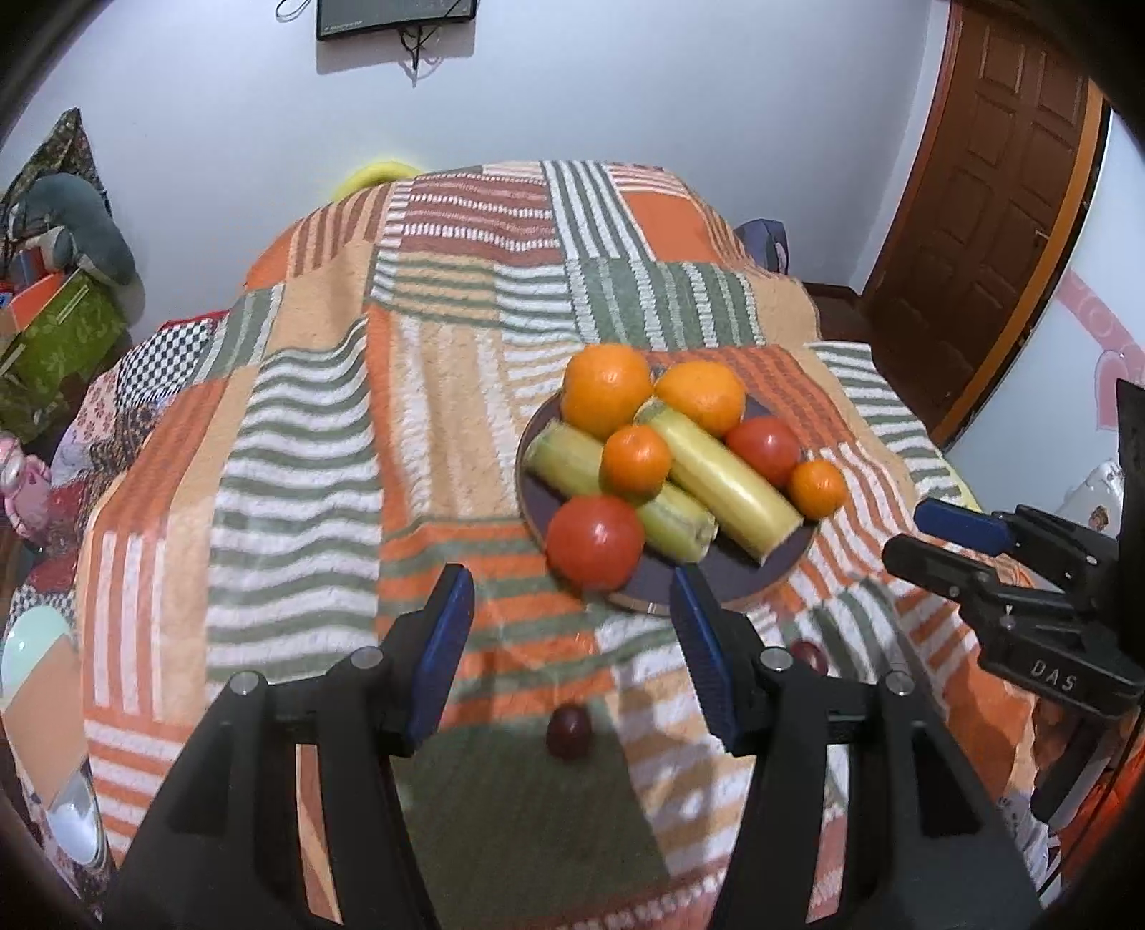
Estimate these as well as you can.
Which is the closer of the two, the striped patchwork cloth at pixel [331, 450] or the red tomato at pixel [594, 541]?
The red tomato sits closer.
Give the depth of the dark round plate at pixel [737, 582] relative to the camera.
21.8 centimetres from the camera.
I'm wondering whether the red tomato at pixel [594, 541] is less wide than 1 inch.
no
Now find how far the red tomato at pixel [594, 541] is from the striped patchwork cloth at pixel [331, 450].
The distance is about 19.8 centimetres.
